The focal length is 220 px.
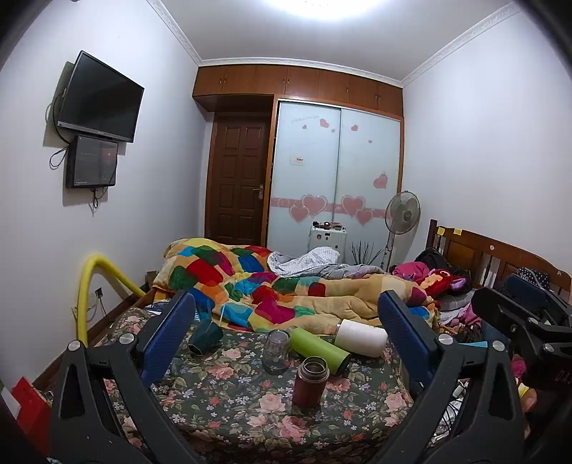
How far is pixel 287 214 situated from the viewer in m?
2.42

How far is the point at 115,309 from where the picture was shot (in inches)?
47.04

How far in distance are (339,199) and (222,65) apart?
86.11 inches

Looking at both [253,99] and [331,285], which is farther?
[253,99]

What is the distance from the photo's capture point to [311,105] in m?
2.21

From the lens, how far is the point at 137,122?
128.2 cm

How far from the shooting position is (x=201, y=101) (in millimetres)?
2298

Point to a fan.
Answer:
(402, 214)

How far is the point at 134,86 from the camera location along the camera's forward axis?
40.22 inches

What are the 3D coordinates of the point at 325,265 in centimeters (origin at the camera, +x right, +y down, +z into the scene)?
(20.6, 18.7, 113.6)

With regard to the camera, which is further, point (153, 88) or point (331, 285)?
point (153, 88)

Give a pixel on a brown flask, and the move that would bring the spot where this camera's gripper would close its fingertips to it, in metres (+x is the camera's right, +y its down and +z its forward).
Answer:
(310, 381), offset (0.042, 0.230, 0.188)

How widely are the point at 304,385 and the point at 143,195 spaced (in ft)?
6.12

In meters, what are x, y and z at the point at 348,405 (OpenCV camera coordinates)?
(0.131, 0.375, 0.345)

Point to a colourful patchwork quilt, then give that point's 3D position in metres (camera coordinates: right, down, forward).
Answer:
[286,289], at (0.000, 0.287, 1.036)

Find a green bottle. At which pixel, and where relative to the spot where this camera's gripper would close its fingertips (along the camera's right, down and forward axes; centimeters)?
(319, 350), offset (7.8, 25.1, 33.3)

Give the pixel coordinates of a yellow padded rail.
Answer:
(83, 291)

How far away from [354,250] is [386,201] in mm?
702

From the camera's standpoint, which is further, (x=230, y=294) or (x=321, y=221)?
(x=321, y=221)

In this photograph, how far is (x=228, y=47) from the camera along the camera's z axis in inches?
68.73

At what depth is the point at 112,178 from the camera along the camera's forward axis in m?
1.06

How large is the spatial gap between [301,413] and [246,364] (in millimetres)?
189

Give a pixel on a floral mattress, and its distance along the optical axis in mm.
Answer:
(232,400), 348 mm
